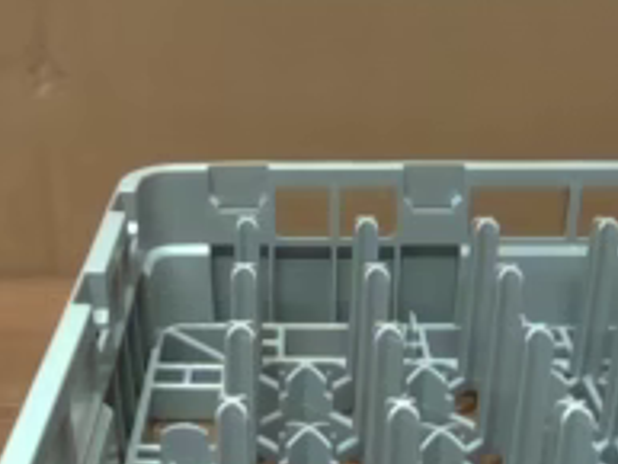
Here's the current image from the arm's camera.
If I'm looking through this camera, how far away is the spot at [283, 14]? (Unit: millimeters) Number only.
583
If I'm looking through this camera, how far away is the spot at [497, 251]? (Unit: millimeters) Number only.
517
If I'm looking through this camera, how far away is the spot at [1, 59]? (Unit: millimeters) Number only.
587
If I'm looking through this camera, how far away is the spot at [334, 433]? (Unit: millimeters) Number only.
444
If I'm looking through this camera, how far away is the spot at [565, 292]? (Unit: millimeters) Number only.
513
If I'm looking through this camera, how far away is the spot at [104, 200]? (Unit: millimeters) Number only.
621
